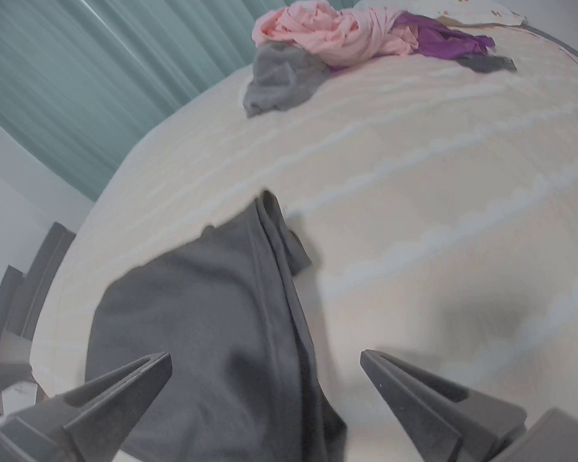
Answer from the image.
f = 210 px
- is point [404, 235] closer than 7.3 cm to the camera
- no
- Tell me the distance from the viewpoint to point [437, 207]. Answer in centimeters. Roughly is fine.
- 14 cm
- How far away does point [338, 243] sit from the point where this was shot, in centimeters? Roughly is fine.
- 15 cm
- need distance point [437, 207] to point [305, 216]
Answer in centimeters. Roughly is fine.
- 10 cm
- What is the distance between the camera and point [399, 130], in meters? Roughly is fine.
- 0.19 m
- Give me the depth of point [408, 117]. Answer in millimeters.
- 201 mm
